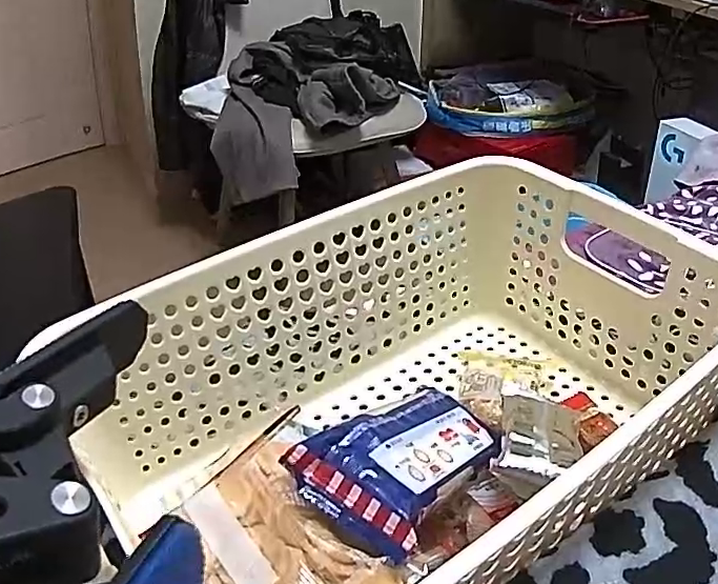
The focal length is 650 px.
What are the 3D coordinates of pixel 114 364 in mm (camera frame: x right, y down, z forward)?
(-62, 17, 153)

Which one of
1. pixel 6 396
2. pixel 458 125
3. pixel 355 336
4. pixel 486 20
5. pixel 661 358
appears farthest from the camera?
pixel 486 20

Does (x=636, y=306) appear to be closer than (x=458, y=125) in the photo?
Yes

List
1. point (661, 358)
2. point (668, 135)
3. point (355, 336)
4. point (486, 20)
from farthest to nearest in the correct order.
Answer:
point (486, 20)
point (668, 135)
point (355, 336)
point (661, 358)

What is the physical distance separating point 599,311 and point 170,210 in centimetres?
196.4

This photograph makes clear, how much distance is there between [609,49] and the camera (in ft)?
6.724

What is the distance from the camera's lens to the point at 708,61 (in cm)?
126.1

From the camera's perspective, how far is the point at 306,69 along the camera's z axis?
4.765 feet

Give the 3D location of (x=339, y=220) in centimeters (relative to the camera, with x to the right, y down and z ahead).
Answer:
(-1.0, -3.6, 32.7)

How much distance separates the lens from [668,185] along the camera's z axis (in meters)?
1.297

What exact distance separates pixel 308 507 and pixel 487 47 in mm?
2447

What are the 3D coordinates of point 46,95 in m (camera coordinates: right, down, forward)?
(-1.385, -0.857, 2.503)

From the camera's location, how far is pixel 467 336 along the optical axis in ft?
1.312

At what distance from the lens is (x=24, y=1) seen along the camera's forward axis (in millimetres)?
2245

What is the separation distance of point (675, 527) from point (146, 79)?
206.8 centimetres

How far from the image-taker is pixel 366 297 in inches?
13.91

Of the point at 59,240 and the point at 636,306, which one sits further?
the point at 59,240

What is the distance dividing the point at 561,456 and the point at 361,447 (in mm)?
82

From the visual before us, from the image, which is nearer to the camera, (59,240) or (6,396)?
(6,396)

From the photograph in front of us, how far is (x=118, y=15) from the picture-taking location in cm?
208.8

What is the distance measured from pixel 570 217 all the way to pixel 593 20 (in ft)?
4.039

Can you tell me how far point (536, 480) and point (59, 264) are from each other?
0.875 m

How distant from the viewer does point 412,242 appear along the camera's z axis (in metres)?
0.360
